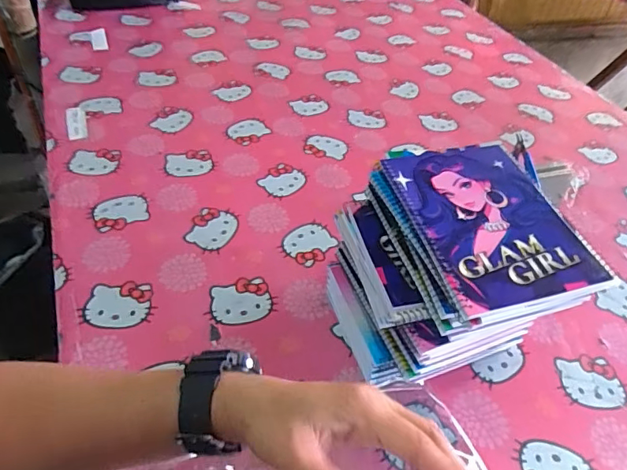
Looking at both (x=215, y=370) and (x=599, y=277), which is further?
(x=599, y=277)

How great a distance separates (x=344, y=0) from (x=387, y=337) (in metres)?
1.283

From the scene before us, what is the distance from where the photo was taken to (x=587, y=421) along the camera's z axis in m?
0.555

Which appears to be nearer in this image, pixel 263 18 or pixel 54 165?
pixel 54 165

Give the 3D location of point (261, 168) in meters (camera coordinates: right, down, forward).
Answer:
(-0.089, -0.115, 0.856)

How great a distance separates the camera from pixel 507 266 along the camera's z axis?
0.418 metres

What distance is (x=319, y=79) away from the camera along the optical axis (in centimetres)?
113.0

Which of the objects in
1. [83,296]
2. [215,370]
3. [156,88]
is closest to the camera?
[215,370]

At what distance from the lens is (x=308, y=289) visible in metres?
0.674

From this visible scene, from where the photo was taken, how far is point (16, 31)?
3.767 feet

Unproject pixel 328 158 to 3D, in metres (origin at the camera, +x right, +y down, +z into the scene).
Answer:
(0.028, -0.140, 0.900)

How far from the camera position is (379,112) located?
1.016 meters

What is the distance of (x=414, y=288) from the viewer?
18.19 inches

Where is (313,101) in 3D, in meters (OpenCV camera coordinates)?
(0.001, -0.284, 1.043)

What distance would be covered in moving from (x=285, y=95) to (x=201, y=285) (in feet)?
1.791

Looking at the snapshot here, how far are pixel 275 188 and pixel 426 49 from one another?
28.51 inches

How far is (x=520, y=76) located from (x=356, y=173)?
63.6 cm

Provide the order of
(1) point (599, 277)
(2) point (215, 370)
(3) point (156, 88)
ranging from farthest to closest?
(3) point (156, 88) > (1) point (599, 277) > (2) point (215, 370)

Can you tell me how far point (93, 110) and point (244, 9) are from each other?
0.638 meters

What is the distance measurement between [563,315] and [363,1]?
120.1cm

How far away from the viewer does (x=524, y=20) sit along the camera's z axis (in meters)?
2.476

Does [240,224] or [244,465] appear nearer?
[244,465]

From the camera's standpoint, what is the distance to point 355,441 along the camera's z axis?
0.849 ft
